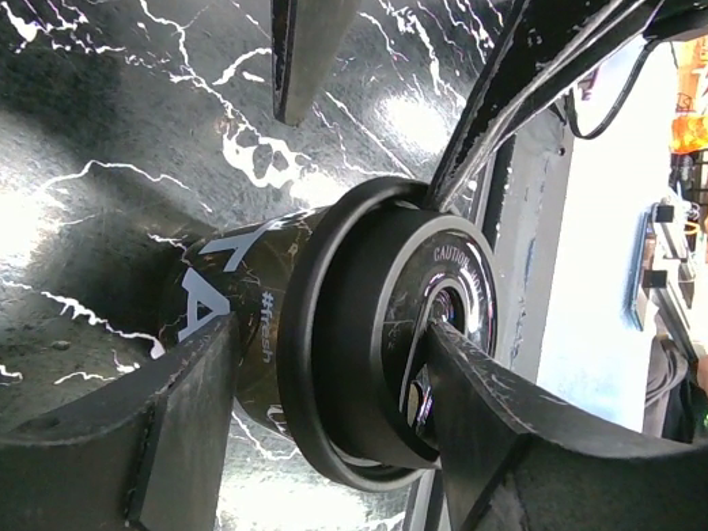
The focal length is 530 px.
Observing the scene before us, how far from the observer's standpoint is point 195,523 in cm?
10.1

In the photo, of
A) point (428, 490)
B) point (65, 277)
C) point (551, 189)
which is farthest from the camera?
point (551, 189)

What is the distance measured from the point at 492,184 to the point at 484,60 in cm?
9.2

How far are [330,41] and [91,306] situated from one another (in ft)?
0.383

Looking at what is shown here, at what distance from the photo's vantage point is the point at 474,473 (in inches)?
3.81

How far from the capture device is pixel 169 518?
3.33 inches

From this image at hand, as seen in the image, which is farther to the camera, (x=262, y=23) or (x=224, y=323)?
(x=262, y=23)

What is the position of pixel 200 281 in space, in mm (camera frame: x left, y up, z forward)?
(51, -5, 173)

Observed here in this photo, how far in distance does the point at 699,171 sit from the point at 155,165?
4312mm

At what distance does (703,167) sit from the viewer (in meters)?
3.682

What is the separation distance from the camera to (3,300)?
15.7cm

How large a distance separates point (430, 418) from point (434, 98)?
0.253 m

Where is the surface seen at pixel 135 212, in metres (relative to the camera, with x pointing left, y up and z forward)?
(0.079, 0.019, 0.189)

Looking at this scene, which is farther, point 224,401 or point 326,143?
point 326,143

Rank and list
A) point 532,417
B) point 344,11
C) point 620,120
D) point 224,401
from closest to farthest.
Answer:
1. point 532,417
2. point 224,401
3. point 344,11
4. point 620,120

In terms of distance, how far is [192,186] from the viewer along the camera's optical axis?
0.207 meters

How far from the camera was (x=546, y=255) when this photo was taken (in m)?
0.481

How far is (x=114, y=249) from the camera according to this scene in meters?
0.183

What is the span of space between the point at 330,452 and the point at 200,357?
41mm

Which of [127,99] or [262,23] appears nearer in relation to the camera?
[127,99]

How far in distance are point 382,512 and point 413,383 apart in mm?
207

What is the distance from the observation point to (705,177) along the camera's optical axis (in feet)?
11.956

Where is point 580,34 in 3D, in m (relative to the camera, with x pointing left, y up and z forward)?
(-0.044, 0.045, 0.103)
